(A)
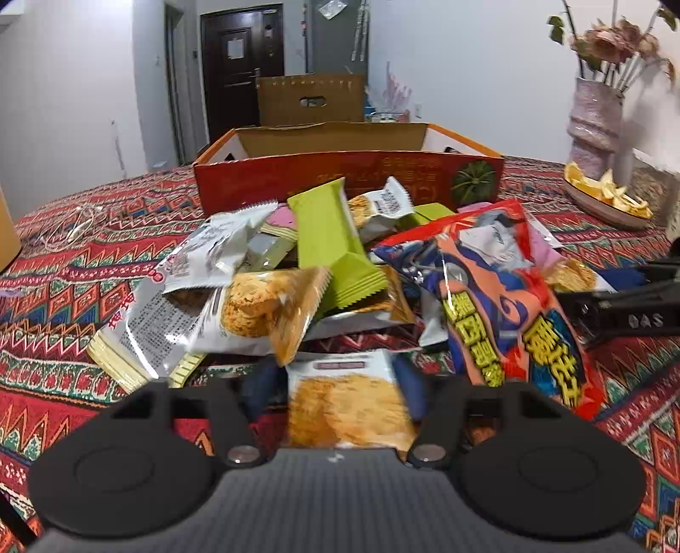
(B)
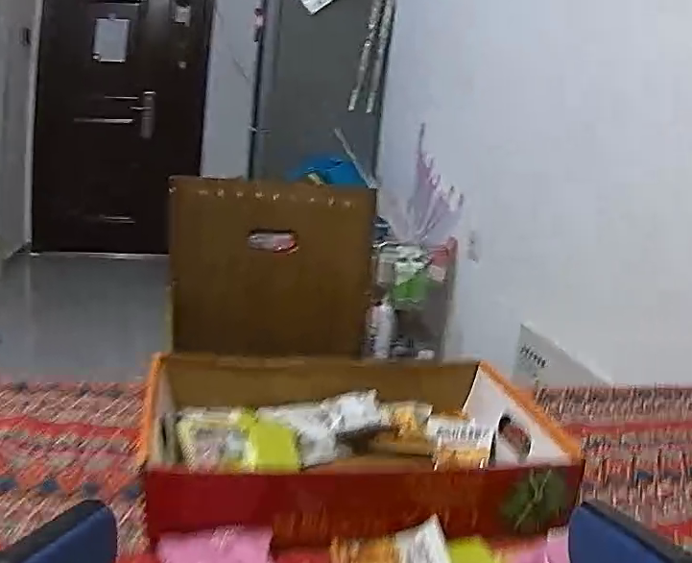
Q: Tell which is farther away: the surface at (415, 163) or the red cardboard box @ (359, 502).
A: The surface at (415, 163).
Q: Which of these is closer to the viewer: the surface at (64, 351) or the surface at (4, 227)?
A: The surface at (64, 351).
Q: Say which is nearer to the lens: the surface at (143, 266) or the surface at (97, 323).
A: The surface at (97, 323).
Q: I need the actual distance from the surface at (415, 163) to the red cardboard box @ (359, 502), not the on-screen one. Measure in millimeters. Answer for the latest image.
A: 2305 mm.
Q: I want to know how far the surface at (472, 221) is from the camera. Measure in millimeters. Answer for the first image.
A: 158 mm.
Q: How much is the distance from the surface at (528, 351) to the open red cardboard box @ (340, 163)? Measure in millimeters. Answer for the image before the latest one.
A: 230 mm.
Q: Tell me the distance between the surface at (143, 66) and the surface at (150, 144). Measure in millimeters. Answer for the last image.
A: 541 mm.
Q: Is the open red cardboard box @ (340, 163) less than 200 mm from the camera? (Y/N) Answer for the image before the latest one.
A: N.
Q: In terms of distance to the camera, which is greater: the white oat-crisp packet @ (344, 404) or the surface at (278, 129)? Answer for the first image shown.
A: The surface at (278, 129).
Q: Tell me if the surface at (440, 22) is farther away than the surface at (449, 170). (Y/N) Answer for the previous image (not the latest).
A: Y.
